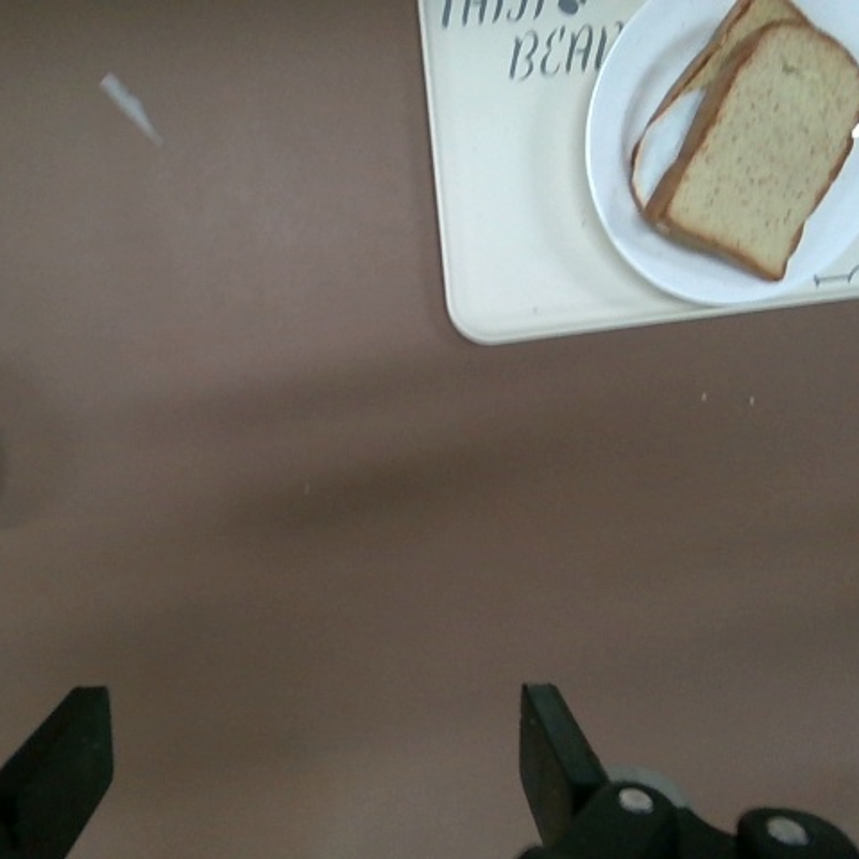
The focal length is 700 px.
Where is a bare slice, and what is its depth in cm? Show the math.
Position in the image: (768, 144)
Edges: (699, 109), (832, 180)
Span in the image = sqrt((832 - 699)^2 + (180 - 109)^2) = 151 px
Physical span: about 10.2 cm
Distance = focal length * physical span / span in the image = 700 * 10.2 / 151 = 47.3 cm
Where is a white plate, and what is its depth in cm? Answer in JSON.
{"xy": [668, 31], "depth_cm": 46.6}
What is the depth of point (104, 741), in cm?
14.6
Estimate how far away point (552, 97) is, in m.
0.485
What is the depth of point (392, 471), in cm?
53.5
